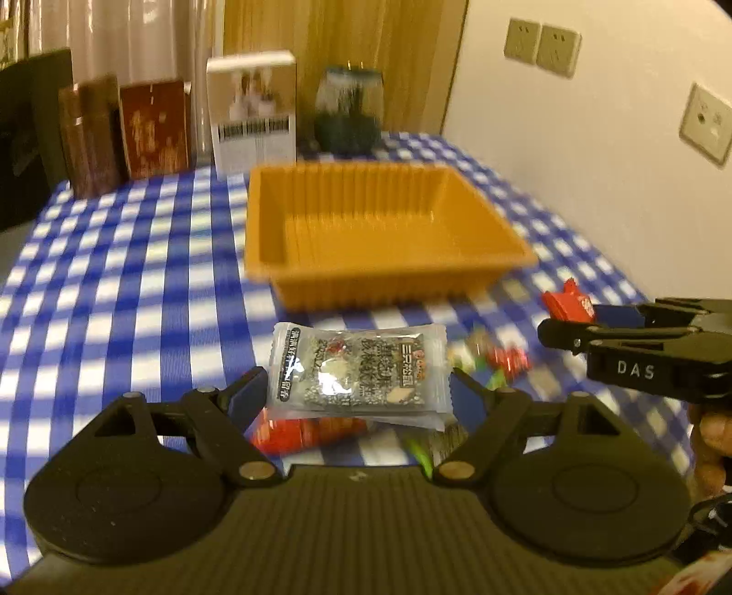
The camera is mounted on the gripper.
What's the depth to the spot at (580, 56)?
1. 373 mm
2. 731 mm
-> 1
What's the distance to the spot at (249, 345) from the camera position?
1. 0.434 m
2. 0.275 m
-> 2
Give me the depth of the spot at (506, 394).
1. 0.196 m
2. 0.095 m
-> 2
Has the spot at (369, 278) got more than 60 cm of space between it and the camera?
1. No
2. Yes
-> 1
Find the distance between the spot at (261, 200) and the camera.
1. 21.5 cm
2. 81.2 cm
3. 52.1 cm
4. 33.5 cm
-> 4
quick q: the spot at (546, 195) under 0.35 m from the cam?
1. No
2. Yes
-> 1
